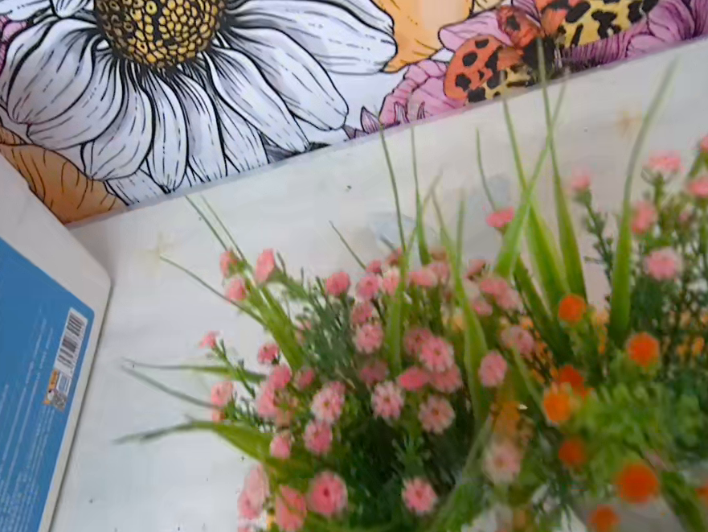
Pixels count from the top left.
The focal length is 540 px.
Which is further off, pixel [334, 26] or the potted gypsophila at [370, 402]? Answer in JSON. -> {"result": "pixel [334, 26]"}
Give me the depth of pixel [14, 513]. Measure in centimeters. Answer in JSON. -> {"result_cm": 33.9}
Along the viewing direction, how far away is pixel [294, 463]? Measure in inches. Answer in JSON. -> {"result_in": 6.7}
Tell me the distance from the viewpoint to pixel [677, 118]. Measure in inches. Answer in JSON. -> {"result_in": 15.7}
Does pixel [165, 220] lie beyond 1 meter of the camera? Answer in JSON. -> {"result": false}
